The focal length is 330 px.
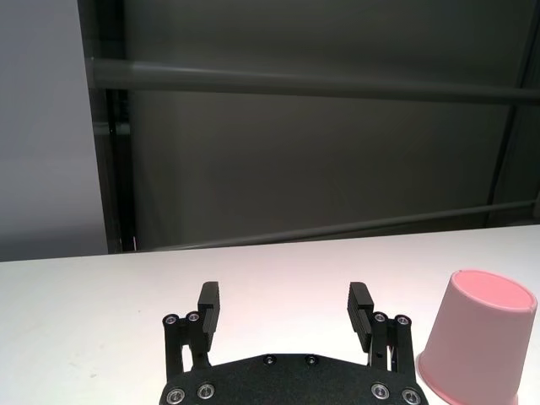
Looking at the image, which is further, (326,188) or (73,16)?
(326,188)

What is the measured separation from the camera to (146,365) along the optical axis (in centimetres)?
25.1

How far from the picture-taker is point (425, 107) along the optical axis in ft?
3.443

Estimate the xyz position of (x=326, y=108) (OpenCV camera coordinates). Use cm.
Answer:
(16.6, -26.0, 91.7)

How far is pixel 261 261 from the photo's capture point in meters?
0.417

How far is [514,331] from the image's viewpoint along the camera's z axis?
0.207 meters

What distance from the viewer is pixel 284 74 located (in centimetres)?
64.4

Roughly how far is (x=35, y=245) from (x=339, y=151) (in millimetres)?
780

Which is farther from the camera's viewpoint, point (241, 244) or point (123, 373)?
point (241, 244)

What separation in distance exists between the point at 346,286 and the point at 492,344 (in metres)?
0.170

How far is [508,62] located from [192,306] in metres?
1.340

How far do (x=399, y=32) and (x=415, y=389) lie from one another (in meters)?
1.051

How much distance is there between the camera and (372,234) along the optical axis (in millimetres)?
1010

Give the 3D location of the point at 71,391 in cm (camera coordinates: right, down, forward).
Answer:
(-13.6, 13.1, 22.7)

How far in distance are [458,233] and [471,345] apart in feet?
1.197

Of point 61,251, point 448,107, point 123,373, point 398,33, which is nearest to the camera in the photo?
point 123,373

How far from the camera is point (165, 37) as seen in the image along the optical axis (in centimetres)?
74.2

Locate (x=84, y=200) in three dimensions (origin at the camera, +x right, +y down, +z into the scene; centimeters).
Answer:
(-24.6, -0.2, 44.3)

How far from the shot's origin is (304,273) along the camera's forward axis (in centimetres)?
39.3

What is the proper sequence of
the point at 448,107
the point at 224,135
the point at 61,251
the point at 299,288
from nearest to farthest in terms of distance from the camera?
the point at 299,288
the point at 61,251
the point at 224,135
the point at 448,107

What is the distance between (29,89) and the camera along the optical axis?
38.8 cm

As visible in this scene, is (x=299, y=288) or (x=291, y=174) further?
(x=291, y=174)

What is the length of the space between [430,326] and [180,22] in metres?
0.762
